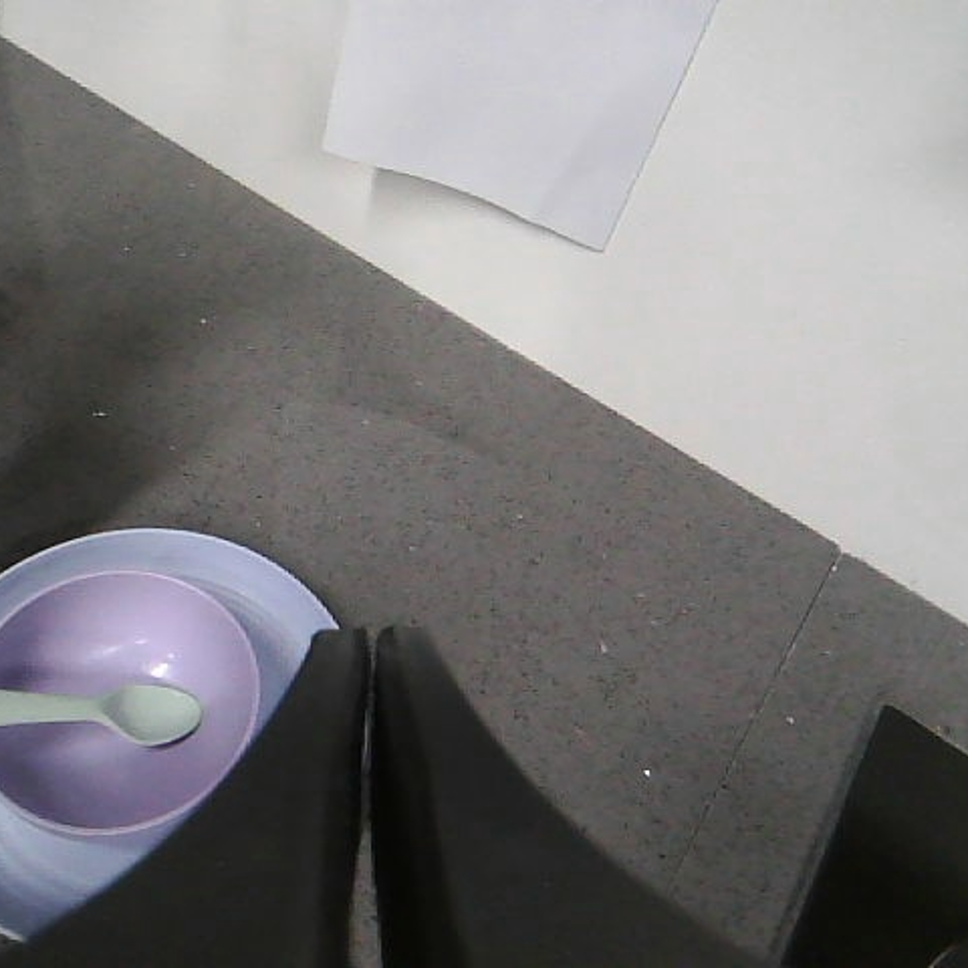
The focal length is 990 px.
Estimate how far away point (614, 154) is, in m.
0.606
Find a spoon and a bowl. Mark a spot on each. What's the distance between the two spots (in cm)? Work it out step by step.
Spoon: at (150, 714), depth ~ 49.8 cm
Bowl: at (97, 634), depth ~ 50.6 cm
Difference in the image plane ~ 4.8 cm
Depth difference = 50.6 - 49.8 = 0.8 cm
Straight-line distance = sqrt(difference in the image plane**2 + depth difference**2) = sqrt(4.8**2 + 0.8**2) = 4.9 cm
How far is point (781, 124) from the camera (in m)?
0.543
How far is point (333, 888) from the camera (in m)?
0.067
